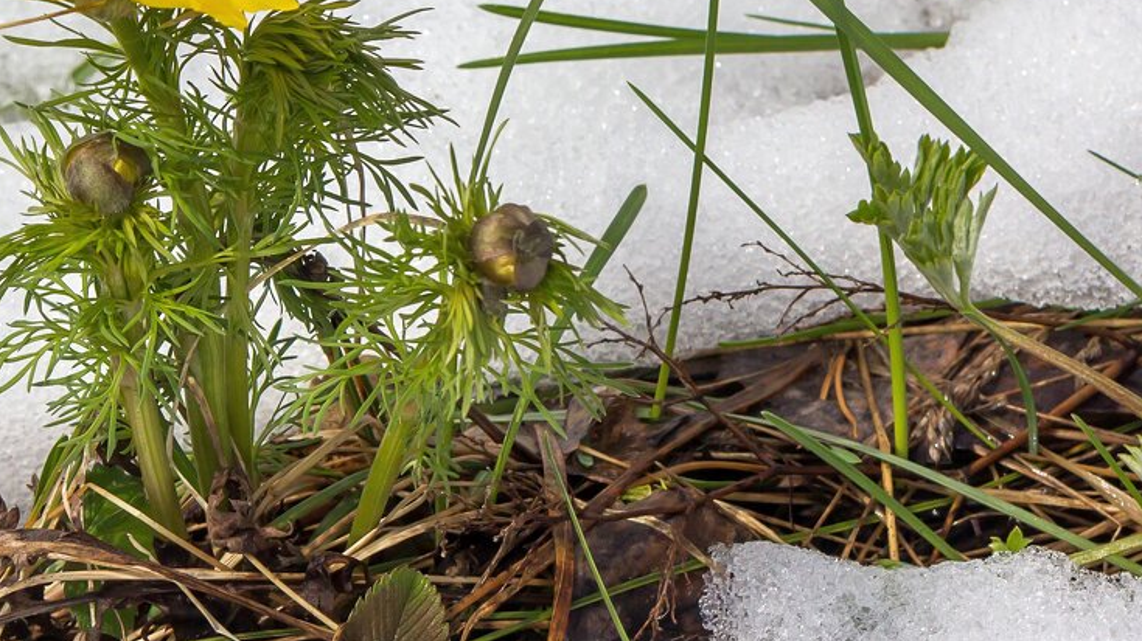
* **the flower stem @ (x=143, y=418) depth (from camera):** 319 mm.
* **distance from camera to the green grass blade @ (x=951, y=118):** 314 mm.
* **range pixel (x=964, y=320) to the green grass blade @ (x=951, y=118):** 60 mm.
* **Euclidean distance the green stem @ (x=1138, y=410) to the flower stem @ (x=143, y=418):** 134 mm.
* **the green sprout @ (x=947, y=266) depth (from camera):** 321 mm.
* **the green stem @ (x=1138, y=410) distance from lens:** 332 mm.
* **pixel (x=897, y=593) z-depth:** 326 mm.
